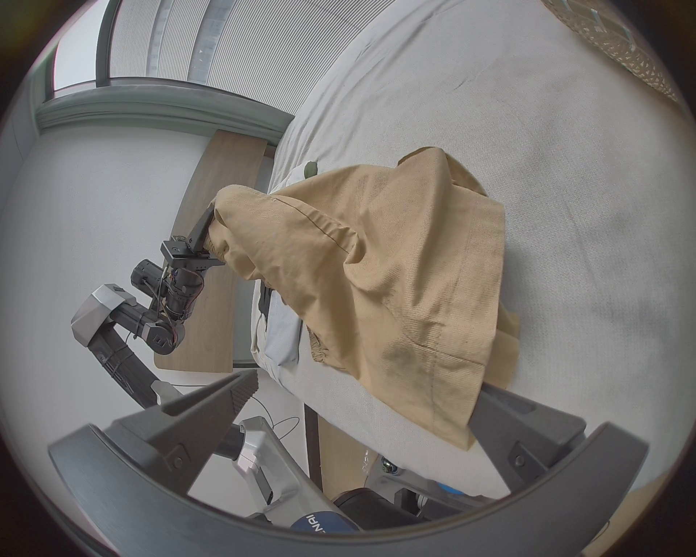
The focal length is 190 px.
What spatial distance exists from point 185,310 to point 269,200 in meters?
0.27

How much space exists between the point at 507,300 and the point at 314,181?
256 millimetres

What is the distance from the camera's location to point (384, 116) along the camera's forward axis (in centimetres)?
25.7

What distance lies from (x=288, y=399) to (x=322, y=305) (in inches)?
44.89

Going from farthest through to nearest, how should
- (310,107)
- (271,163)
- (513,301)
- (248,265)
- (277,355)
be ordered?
(271,163) → (310,107) → (277,355) → (248,265) → (513,301)

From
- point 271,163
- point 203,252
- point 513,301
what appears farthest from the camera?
point 271,163

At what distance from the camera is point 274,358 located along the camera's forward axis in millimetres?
425

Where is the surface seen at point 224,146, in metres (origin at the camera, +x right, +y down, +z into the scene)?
(-0.807, -0.878, 0.945)

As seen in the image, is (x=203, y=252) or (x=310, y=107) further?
(x=310, y=107)

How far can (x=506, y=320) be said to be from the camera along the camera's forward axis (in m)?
0.10

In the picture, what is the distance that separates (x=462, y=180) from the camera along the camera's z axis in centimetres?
14.4

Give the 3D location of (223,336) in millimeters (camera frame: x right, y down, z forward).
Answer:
(-595, 274, 786)

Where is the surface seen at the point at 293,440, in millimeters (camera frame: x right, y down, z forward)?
(-341, 1016, 941)

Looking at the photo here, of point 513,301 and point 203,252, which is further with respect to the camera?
point 203,252

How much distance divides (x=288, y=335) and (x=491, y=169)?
1.490 feet

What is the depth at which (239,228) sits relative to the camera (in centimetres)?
16.1

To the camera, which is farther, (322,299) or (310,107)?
(310,107)

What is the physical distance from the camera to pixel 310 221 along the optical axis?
0.591 feet

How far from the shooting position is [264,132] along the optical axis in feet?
3.40

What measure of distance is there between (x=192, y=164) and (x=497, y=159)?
1.47 m

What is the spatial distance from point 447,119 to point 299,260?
0.776 ft

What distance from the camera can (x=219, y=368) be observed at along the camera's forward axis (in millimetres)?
742

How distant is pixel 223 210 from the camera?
166 mm
